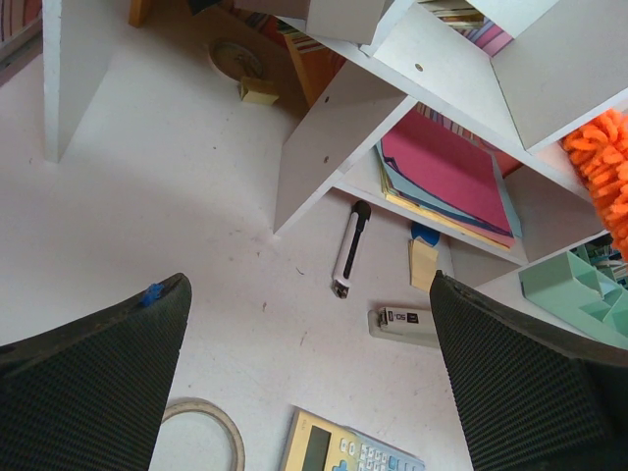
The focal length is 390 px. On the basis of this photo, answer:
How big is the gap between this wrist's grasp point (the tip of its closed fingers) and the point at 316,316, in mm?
306

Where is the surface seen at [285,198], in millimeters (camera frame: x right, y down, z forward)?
(-35, -44, 465)

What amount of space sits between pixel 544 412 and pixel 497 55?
1.421ft

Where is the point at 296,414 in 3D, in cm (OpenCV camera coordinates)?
(-1.7, 17.3, 37.1)

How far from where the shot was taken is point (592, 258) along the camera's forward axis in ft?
2.323

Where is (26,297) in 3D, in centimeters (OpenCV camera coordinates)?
(-23.4, 5.1, 30.9)

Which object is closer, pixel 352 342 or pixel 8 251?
pixel 8 251

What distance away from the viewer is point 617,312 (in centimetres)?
73.7

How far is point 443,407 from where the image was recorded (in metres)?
0.479

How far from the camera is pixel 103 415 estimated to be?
0.088 m

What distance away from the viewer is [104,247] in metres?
0.359

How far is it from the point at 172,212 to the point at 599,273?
2.395 feet

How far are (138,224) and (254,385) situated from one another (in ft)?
0.646

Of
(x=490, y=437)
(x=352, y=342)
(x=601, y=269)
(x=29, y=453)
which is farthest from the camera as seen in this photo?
(x=601, y=269)

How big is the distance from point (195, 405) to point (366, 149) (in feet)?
0.885

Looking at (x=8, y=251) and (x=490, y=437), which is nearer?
(x=490, y=437)

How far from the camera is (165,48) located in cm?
52.1

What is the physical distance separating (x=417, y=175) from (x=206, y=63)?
1.125 ft

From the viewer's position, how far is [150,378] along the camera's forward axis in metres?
0.112

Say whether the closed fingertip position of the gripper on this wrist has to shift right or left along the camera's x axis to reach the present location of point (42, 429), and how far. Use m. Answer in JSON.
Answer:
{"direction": "left", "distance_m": 0.047}

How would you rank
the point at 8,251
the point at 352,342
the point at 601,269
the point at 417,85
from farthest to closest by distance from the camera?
the point at 601,269 → the point at 352,342 → the point at 8,251 → the point at 417,85

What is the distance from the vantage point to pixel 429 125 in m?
0.516

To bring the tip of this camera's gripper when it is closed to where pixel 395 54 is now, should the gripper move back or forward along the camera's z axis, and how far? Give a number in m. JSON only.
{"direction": "forward", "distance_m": 0.143}

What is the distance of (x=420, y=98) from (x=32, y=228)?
34.7 cm

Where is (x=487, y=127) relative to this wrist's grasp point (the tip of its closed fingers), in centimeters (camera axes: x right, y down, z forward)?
(14.6, -10.8, 17.0)

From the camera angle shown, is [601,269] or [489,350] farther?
[601,269]

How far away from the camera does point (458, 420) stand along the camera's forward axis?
0.483 m
